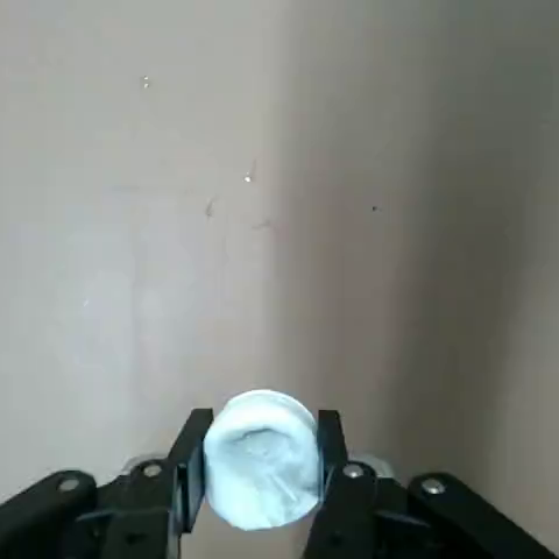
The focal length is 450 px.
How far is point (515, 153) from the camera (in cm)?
33.3
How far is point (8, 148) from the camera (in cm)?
32.7
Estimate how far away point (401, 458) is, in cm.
38.1
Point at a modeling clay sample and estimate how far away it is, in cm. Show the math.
Position in the image: (260, 459)
Endpoints: (259, 390), (264, 529)
Span in the image = sqrt((264 - 259)^2 + (529 - 390)^2) = 139 px
Actual span: about 4.2 cm
Depth = focal length * actual span / span in the image = 450 * 4.2 / 139 = 13.6 cm
